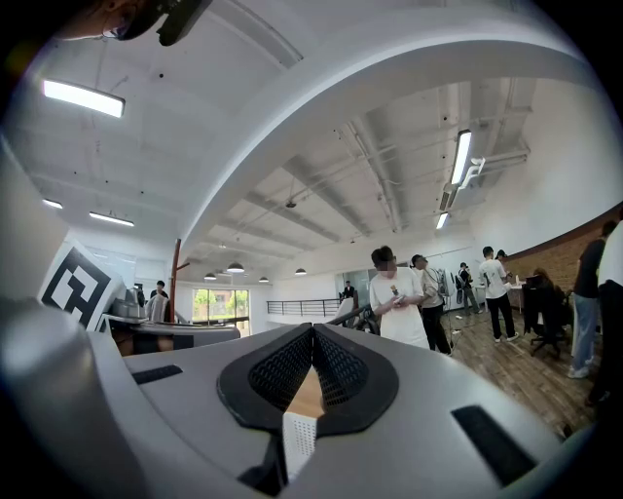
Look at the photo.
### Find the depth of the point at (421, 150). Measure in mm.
1969 millimeters

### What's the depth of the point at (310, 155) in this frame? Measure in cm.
237.1 centimeters

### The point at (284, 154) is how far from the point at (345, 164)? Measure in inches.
88.1 inches

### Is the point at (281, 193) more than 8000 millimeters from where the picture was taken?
no

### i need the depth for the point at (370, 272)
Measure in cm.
613.8 centimeters

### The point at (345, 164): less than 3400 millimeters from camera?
yes

